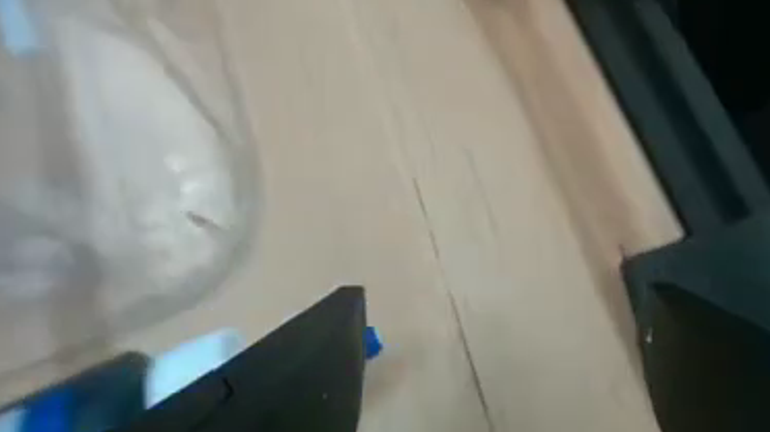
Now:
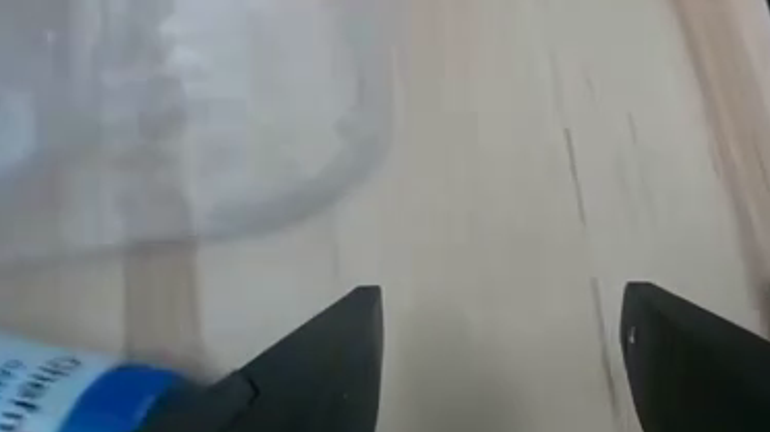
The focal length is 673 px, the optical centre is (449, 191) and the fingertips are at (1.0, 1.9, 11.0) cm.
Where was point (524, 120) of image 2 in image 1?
[376, 175]
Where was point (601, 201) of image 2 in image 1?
[449, 230]
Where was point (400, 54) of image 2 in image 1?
[268, 138]
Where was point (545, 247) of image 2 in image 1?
[404, 278]
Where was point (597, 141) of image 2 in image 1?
[440, 184]
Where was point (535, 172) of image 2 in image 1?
[389, 217]
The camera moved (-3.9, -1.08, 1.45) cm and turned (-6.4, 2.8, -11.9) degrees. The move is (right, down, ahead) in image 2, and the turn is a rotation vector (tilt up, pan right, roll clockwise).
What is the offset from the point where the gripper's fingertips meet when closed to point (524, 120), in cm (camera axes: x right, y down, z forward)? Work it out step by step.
In image 1: (376, 175)
Lens distortion: small
Corrected for the turn = (376, 175) rotated by (6.4, -2.8, 11.9) degrees = (355, 81)
Disparity in x = 355 - 524 = -169 px
Pixels from centre = 355 - 449 = -94 px
Depth = (focal length * move right - pixels from centre * move ahead) / disparity = (673 * (-3.9) - (-94) * 1.45) / (-169) = (-2624.7 - (-136.3)) / (-169) = -2488.4 / (-169) = 14.7 cm
Right of the camera = (x - centre x) * depth / focal length = (524 - 449) * 14.7 / 673 = 1.6 cm
Down from the camera = (y - centre y) * depth / focal length = (120 - 191) * 14.7 / 673 = -1.6 cm
From the fingertips = (right, down, depth) - fingertips = (1.6, -1.6, 14.7) - (1.0, 1.9, 11.0) = (0.6, -3.5, 3.7) cm
Would the fingertips close on that exact spot? no
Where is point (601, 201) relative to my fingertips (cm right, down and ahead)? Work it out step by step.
In image 1: (449, 230)
Lens distortion: small
Corrected for the turn = (449, 230) rotated by (6.4, -2.8, 11.9) degrees = (416, 151)
Disparity in x = 416 - 601 = -185 px
Pixels from centre = 416 - 449 = -33 px
Depth = (focal length * move right - pixels from centre * move ahead) / disparity = (673 * (-3.9) - (-33) * 1.45) / (-185) = (-2624.7 - (-47.85)) / (-185) = -2576.85 / (-185) = 13.9 cm
Right of the camera = (x - centre x) * depth / focal length = (601 - 449) * 13.9 / 673 = 3.1 cm
Down from the camera = (y - centre y) * depth / focal length = (201 - 191) * 13.9 / 673 = 0.2 cm
From the fingertips = (right, down, depth) - fingertips = (3.1, 0.2, 13.9) - (1.0, 1.9, 11.0) = (2.1, -1.7, 2.9) cm
Would the fingertips close on that exact spot? no
